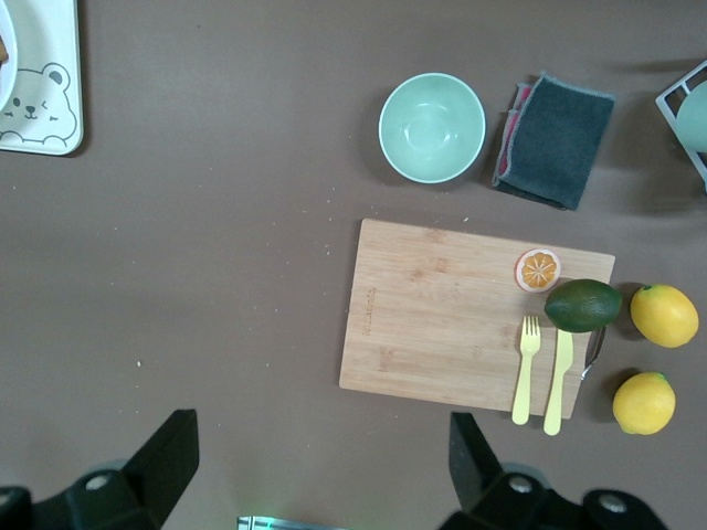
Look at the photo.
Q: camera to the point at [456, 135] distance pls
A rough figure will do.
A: ~51 centimetres
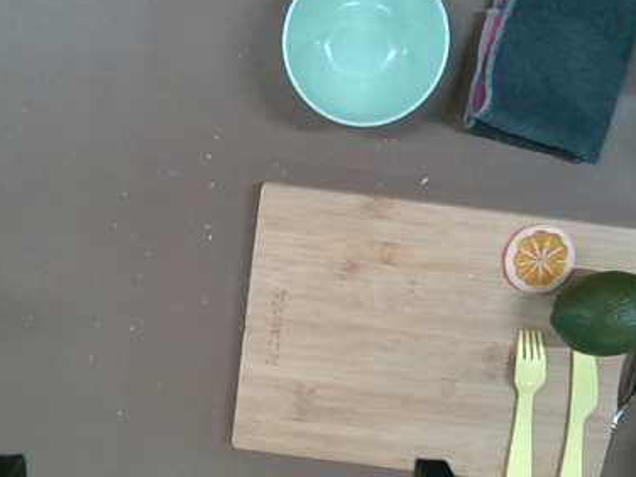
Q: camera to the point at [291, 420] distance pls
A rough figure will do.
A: ~58 centimetres
